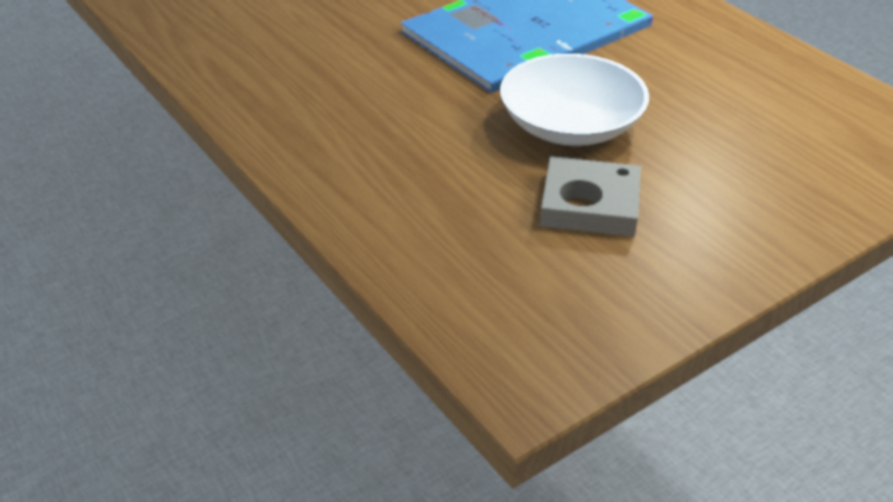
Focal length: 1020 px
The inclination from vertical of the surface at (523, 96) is 48 deg.
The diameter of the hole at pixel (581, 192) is 4 cm.
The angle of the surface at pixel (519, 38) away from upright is 90 deg.
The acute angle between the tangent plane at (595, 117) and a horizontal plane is 0 deg.
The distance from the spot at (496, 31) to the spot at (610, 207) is 31 cm.
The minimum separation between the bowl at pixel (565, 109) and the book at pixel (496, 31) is 3 cm.
